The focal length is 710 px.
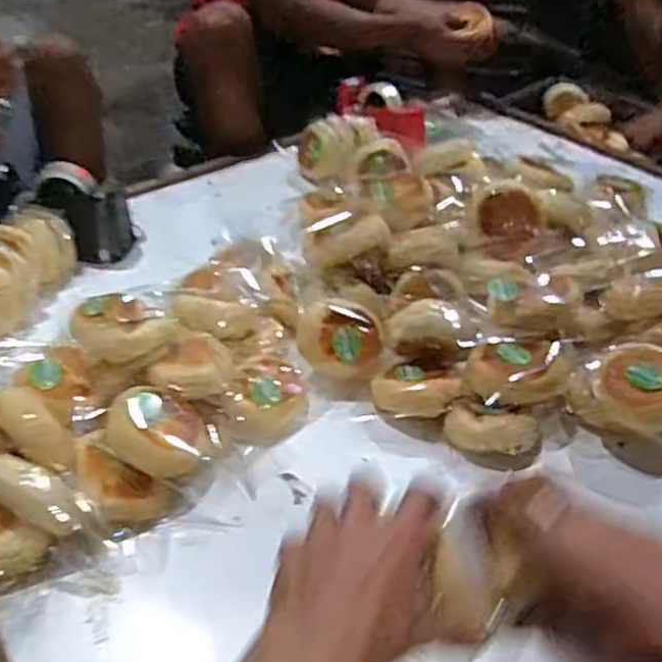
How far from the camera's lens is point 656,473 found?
29.79 inches

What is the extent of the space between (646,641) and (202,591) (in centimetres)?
39.4

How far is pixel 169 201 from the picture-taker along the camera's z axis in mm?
1238

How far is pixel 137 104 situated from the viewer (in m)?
2.51

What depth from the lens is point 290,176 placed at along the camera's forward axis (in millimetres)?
1272

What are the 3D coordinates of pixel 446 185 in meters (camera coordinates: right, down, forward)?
(0.158, -0.202, 1.050)

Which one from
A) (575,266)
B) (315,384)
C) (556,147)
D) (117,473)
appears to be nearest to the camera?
(117,473)

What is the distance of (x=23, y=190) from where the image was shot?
3.552 ft

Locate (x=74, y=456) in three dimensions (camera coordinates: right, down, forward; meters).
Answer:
(-0.245, 0.119, 0.652)

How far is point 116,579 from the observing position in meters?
0.63

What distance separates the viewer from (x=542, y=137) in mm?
1421

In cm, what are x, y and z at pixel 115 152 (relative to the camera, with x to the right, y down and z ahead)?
(-76.0, -62.0, 251.7)

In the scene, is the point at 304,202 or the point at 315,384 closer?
the point at 315,384

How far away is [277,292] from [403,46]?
37.51 inches

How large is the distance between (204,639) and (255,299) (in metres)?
0.42

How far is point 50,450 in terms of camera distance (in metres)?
0.64

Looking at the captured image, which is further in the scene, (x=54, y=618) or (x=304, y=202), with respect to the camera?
(x=304, y=202)

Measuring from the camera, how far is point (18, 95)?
104.0 centimetres

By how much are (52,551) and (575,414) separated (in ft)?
1.84

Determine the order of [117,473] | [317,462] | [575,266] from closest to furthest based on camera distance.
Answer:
[117,473] < [317,462] < [575,266]

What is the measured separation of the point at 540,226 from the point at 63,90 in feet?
2.65

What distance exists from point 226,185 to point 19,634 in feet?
2.81

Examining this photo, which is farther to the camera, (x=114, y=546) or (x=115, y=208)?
(x=115, y=208)
